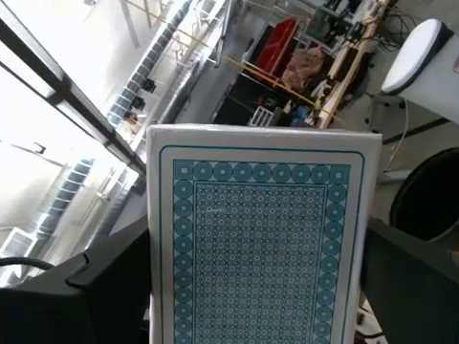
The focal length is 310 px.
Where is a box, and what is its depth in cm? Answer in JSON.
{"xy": [262, 191], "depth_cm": 8.8}
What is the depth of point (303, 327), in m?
0.10
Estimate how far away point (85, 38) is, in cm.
301.8
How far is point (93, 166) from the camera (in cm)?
368.7
